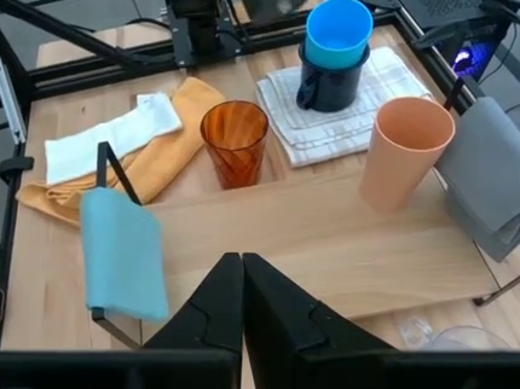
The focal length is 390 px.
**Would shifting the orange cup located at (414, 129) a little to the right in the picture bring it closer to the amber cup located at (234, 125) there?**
No.

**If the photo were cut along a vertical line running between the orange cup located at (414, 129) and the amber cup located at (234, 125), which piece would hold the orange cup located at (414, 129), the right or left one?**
Right.

